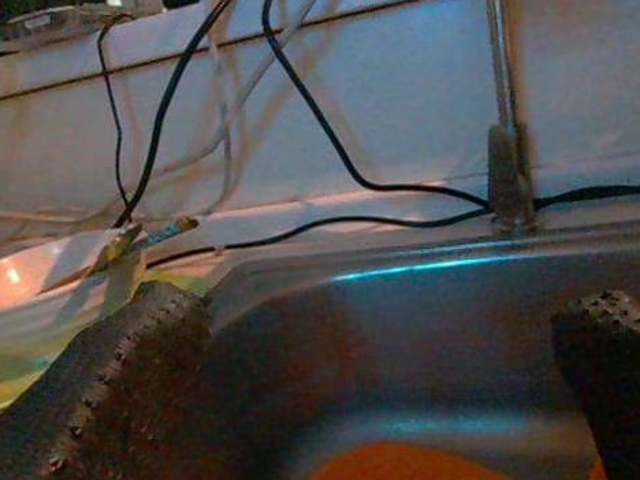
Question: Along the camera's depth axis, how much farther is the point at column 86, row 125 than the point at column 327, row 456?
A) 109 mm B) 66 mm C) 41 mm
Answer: A

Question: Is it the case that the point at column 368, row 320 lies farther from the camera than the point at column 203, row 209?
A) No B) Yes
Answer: A

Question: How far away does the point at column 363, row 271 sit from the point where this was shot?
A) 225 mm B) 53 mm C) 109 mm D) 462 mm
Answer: D

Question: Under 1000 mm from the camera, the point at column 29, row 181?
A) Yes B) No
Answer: A

